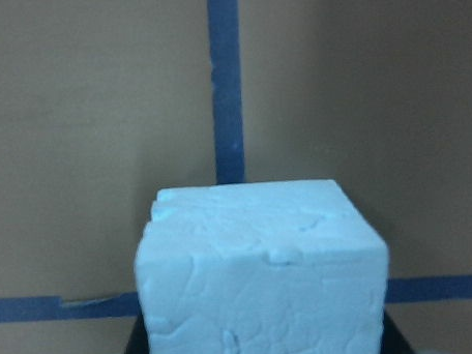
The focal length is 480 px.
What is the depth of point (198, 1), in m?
0.15
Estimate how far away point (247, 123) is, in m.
0.16
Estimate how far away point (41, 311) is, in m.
0.18
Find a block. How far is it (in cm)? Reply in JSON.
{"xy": [262, 277], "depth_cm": 10.9}
